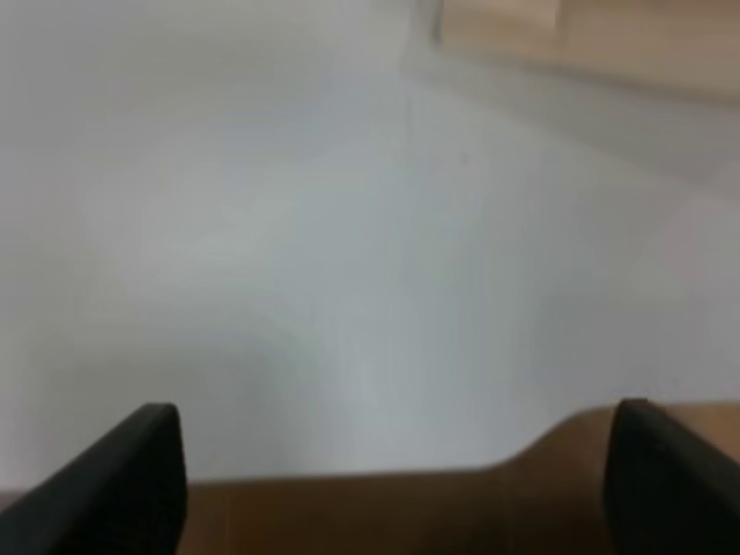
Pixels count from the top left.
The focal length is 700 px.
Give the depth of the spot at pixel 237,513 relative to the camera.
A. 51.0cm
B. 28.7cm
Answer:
B
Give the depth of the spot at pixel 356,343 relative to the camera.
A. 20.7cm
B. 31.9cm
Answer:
B
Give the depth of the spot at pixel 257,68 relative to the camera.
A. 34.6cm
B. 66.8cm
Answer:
A
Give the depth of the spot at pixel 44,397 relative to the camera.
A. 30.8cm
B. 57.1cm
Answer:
A
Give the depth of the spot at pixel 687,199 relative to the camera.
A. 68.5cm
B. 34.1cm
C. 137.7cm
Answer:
B
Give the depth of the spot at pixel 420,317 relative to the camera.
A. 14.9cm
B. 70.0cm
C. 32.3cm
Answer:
C
